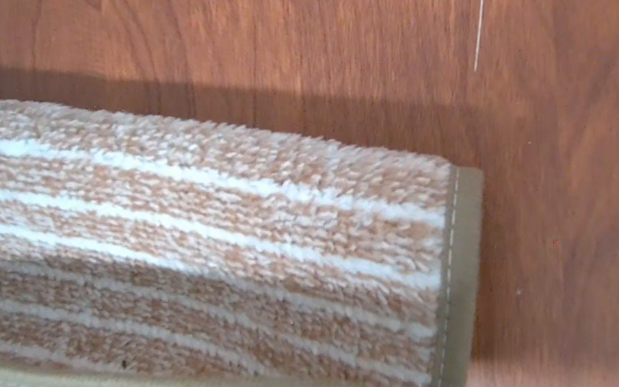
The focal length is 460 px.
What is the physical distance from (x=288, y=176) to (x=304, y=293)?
0.031m

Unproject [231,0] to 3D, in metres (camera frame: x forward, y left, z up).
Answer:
(0.148, 0.023, 0.057)

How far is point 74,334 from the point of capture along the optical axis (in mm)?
155

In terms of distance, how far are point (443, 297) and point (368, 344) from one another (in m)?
0.024

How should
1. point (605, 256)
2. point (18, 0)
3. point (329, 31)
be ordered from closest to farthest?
point (605, 256), point (329, 31), point (18, 0)

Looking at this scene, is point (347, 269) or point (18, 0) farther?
point (18, 0)

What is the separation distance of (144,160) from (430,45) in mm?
89

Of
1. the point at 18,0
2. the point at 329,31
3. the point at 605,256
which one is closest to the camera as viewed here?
the point at 605,256

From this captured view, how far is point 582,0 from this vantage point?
0.116 metres

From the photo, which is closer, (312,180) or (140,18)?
(312,180)

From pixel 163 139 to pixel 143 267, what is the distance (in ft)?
0.120

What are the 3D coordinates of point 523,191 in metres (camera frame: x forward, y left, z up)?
(0.124, -0.062, 0.001)

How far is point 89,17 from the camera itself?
164 millimetres

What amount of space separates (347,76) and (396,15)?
22 mm

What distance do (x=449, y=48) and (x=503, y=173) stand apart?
0.123 feet

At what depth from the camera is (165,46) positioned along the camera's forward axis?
156 millimetres

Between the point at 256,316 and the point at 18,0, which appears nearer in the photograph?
the point at 256,316

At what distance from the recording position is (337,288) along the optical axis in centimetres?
12.7

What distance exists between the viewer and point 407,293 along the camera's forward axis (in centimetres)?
12.0

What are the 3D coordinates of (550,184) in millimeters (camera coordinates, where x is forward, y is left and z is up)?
(122, -69, 2)

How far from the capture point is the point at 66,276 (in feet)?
0.517

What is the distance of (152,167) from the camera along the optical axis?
0.469 ft

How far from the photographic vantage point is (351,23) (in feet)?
0.449
